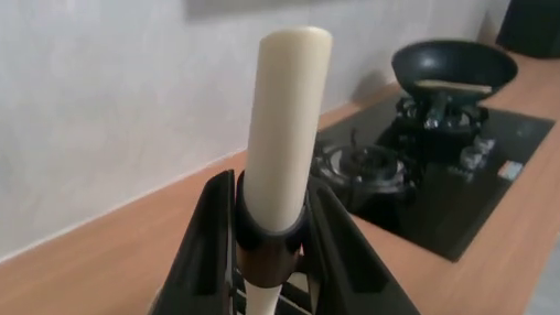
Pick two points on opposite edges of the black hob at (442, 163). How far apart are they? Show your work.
True size ≈ 36.9 cm
Endpoints: (349, 118), (505, 193)
Size in the image = √((505 - 349)² + (193 - 118)²) = 173 px
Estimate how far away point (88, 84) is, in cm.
55.0
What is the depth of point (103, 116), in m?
0.589
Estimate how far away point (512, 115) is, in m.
0.879
